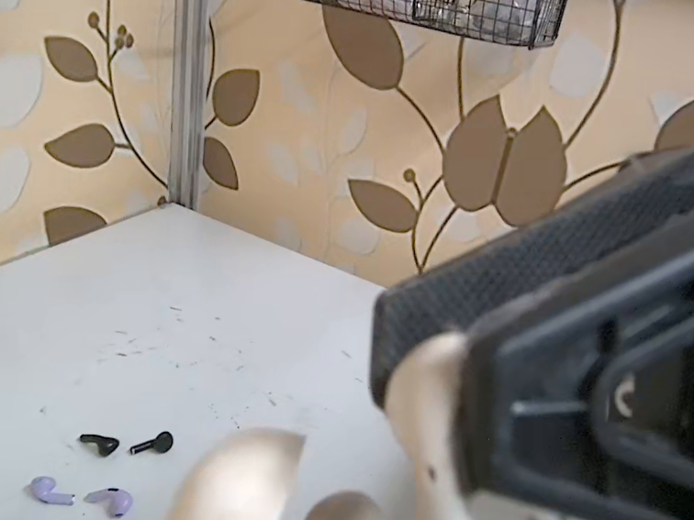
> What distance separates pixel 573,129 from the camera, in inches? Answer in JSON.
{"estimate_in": 28.2}
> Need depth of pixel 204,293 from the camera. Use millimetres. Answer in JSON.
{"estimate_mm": 715}
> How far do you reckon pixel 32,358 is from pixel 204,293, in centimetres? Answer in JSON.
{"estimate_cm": 20.5}
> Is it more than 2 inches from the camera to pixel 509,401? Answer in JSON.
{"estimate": true}
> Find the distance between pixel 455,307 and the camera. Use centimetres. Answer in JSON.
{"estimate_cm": 8.1}
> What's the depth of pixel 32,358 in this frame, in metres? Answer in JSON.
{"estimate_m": 0.557}
